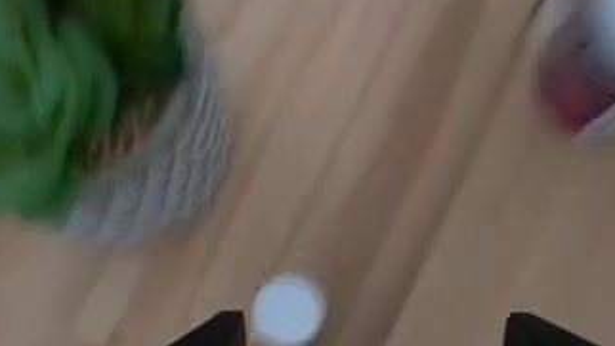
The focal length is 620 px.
Prompt: Estimate the distance that separates the spot at (556, 104) and the small white bottle seen at (287, 310). Reply in plain English.
Response: In the real scene, the spot at (556, 104) and the small white bottle seen at (287, 310) are separated by 16.8 cm, point to point.

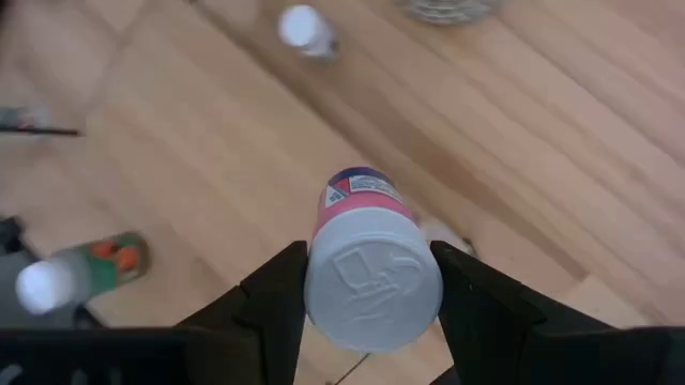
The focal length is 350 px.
Prompt: Estimate the distance that separates the spot at (27, 285) and the pink white-capped bottle seen at (369, 262). Reply in plain English.
Response: In the real scene, the spot at (27, 285) and the pink white-capped bottle seen at (369, 262) are separated by 42.4 cm, point to point.

